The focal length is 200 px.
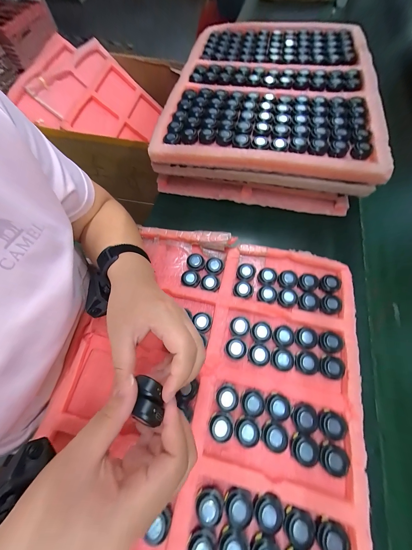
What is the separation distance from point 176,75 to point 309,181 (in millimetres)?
855

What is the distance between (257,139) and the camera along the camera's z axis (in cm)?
32.4

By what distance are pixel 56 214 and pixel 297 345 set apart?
338 millimetres

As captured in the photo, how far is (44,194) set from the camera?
0.197 metres

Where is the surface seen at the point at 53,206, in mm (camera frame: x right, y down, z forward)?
(-161, -73, 209)

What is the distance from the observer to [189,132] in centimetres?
34.3

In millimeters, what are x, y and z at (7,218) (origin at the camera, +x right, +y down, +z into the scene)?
(-175, -50, 174)

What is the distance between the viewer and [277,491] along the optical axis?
8.33 inches

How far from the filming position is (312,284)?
0.302 metres

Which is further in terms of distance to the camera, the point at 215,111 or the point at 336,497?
the point at 215,111

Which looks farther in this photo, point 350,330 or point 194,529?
point 350,330

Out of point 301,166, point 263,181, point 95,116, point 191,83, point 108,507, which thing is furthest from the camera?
point 95,116

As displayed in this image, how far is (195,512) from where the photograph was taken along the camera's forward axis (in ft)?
0.690

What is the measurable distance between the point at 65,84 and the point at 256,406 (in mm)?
1106

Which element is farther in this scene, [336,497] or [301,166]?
[301,166]

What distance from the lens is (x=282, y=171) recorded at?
0.318 meters

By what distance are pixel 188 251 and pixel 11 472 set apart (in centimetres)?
29.4

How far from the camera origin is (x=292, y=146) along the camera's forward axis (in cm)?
32.0

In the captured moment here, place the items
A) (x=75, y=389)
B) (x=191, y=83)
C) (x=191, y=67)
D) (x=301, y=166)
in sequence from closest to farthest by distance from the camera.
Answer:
(x=75, y=389) < (x=301, y=166) < (x=191, y=83) < (x=191, y=67)

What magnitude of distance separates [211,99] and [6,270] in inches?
17.30

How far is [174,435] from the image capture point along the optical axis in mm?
142

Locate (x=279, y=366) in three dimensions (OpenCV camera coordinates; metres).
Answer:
(0.096, 0.120, 0.259)

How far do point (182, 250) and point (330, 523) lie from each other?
0.364 metres
